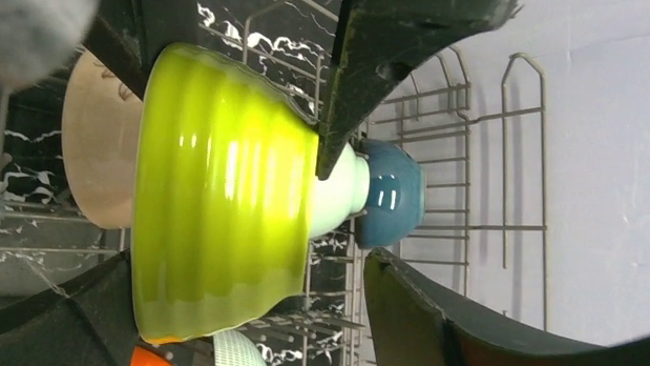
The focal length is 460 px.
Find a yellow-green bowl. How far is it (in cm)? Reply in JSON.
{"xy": [229, 145], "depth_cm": 12.5}
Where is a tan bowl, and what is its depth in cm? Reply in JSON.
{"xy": [102, 106], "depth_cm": 23.1}
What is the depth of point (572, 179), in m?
0.434
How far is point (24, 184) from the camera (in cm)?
32.4
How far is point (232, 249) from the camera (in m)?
0.129
